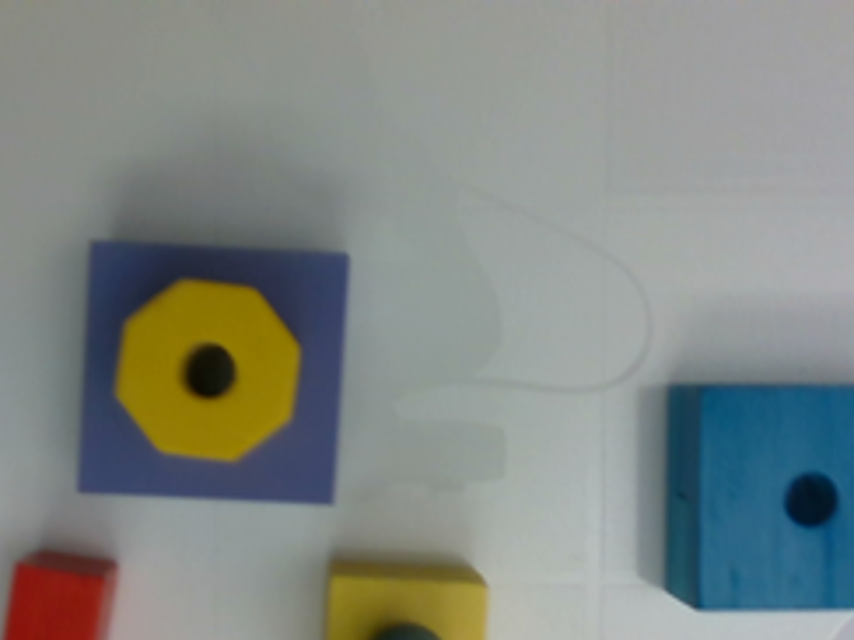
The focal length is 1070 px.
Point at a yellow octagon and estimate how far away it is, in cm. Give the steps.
Pixel: (204, 326)
Edge pixels: (154, 298), (261, 441)
Span in pixels = sqrt((261 - 154)^2 + (441 - 298)^2) = 179 px
Real span: about 5.0 cm
Distance from the camera = focal length * real span / span in pixels = 1070 * 5.0 / 179 = 29.9 cm
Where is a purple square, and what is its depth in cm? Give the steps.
Pixel: (302, 285)
Edge pixels: (85, 366), (340, 379)
Span in pixels = sqrt((340 - 85)^2 + (379 - 366)^2) = 255 px
Real span: about 7.9 cm
Distance from the camera = focal length * real span / span in pixels = 1070 * 7.9 / 255 = 33.1 cm
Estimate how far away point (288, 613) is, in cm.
36.4
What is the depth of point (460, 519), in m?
0.362
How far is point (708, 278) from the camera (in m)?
0.359
